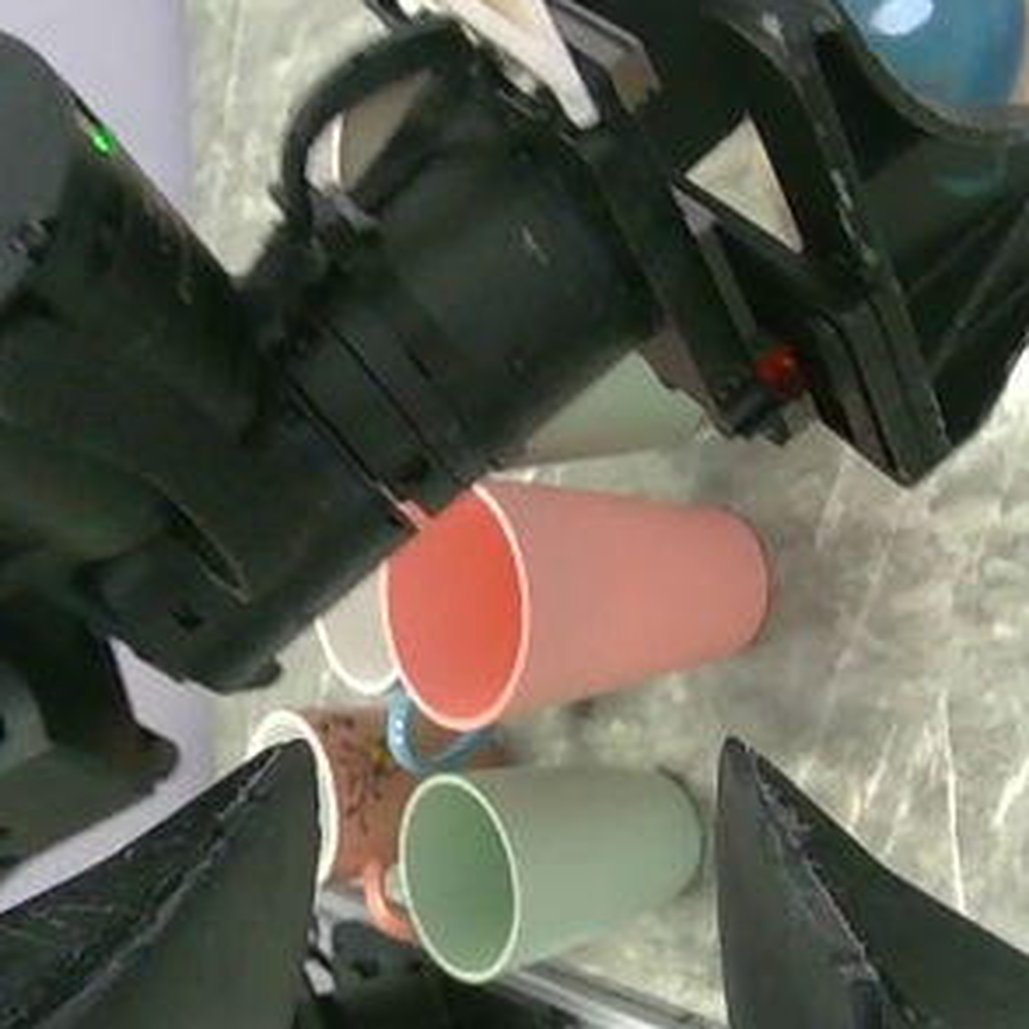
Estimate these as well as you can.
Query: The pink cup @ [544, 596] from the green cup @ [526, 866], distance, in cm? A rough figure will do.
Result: 11 cm
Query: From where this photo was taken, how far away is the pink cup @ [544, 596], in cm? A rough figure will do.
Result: 44 cm
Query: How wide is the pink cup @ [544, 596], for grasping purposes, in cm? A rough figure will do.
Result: 7 cm
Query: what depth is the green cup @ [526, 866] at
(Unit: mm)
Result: 492 mm
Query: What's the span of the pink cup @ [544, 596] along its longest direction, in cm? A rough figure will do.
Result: 14 cm
